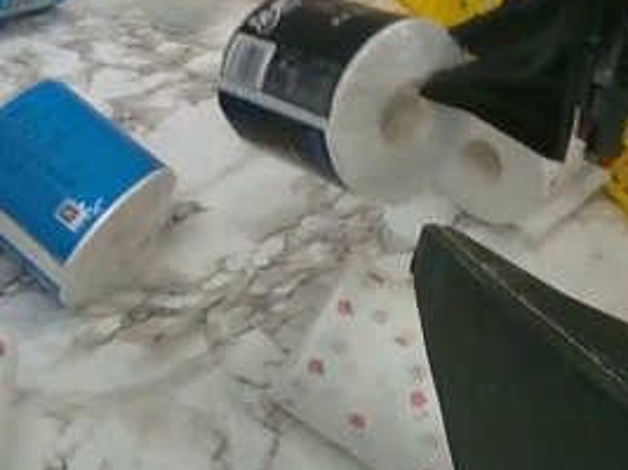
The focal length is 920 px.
The surface at 356,269 and the surface at 563,12: which of them is farther from the lens?
[A] the surface at 563,12
[B] the surface at 356,269
-> [B] the surface at 356,269
From where the camera is, is the surface at 215,36 the more distant one compared to the surface at 535,132?
[A] No
[B] Yes
-> [B] Yes
Next: depth of the surface at 154,290 minus depth of the surface at 337,22.
[A] 9.7 inches
[B] 4.5 inches
[C] 14.2 inches
[D] 6.6 inches
-> [D] 6.6 inches
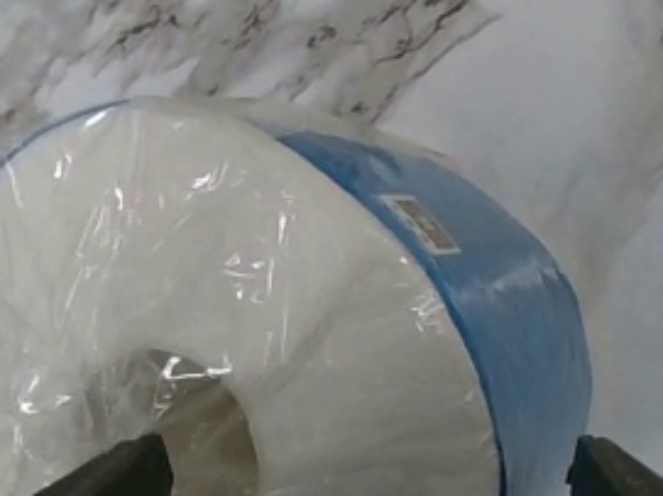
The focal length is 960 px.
The surface at 458,199 and the surface at 140,423: which of them is farther from the lens?
[A] the surface at 458,199
[B] the surface at 140,423
-> [A] the surface at 458,199
From where the camera is, is the surface at 125,279 the more distant one compared to the surface at 96,32?
[A] No
[B] Yes
-> [A] No
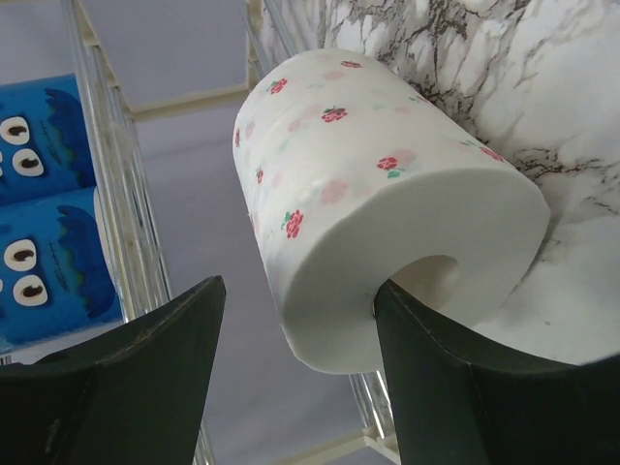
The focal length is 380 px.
The surface at 370,247 and the surface at 128,209: which of them is farther from the lens?
[A] the surface at 370,247
[B] the surface at 128,209
-> [B] the surface at 128,209
From where the camera is, is the surface at 582,101 the more distant one compared to the surface at 220,357?
[A] Yes
[B] No
-> [B] No
